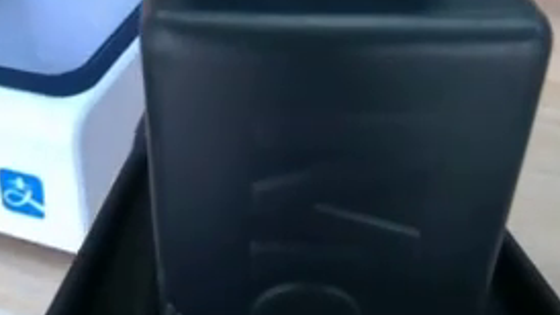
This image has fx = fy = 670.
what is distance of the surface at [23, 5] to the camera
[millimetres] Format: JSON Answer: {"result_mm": 258}
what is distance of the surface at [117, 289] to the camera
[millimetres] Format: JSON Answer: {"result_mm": 88}
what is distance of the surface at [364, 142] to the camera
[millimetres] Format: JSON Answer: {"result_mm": 62}
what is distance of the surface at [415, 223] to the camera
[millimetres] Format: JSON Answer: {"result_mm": 67}
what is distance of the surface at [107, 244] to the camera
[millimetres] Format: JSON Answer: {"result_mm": 93}
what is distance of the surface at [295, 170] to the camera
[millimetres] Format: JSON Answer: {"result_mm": 63}
